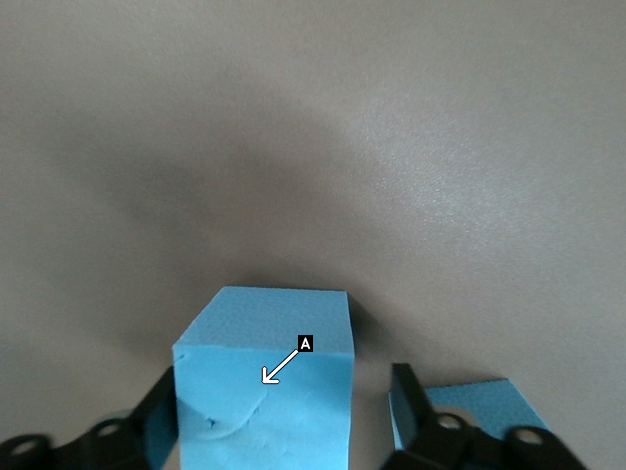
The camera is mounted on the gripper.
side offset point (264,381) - 0.6cm to the left
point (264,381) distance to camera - 12.0cm
